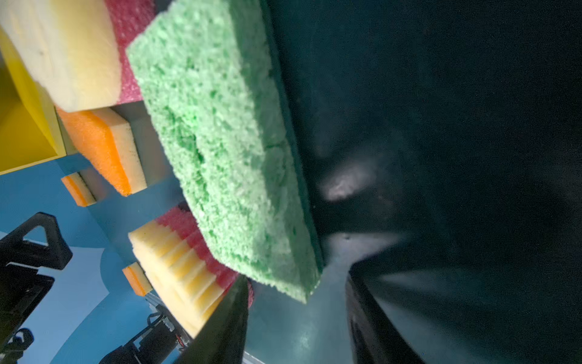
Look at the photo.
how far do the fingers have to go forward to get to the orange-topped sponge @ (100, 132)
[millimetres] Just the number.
93
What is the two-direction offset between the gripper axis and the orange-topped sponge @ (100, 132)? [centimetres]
left: 14.9; up: 3.8
